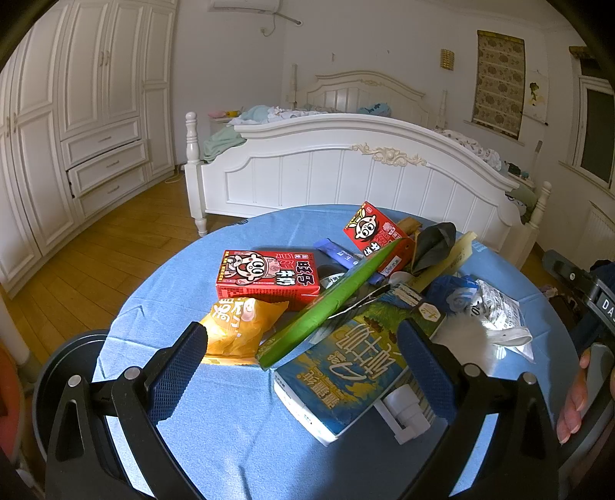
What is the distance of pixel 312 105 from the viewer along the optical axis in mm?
2484

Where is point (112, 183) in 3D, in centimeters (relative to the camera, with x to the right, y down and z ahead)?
(-164.2, -63.2, 149.8)

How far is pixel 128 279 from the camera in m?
0.969

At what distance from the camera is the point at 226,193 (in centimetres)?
116.0

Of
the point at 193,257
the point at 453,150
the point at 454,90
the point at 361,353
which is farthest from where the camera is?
the point at 454,90

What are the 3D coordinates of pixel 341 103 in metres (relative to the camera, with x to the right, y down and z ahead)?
(0.479, -1.845, 2.418)

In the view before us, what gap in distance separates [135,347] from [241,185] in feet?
3.506

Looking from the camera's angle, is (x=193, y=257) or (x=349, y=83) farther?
(x=349, y=83)

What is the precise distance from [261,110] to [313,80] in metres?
1.979

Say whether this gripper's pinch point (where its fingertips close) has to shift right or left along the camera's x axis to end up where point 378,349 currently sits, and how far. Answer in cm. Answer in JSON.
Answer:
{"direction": "right", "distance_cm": 4.6}

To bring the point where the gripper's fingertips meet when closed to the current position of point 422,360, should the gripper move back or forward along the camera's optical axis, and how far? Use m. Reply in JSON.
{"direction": "back", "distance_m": 0.049}

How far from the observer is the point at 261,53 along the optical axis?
2077mm

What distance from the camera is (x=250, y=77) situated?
2.215 metres

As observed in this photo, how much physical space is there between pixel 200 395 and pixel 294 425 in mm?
69

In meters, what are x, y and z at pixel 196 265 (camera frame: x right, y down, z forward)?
(-0.116, 0.010, 0.244)

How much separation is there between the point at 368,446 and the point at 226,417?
9.8 cm

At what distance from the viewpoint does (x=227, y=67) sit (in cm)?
200.4

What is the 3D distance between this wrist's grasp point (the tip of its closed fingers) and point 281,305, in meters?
0.061

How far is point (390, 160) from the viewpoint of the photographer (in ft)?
2.951

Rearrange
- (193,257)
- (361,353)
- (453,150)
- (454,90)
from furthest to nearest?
1. (454,90)
2. (453,150)
3. (193,257)
4. (361,353)

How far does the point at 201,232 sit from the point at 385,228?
49.67 inches

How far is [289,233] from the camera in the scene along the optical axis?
31.1 centimetres

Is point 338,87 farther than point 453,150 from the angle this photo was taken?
Yes

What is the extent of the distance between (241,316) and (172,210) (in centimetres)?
174.8

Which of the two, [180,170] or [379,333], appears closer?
[379,333]

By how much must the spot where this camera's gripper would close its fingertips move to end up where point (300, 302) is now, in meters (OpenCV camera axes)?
(-0.001, 0.006, 0.072)

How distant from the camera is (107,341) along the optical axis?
0.146 meters
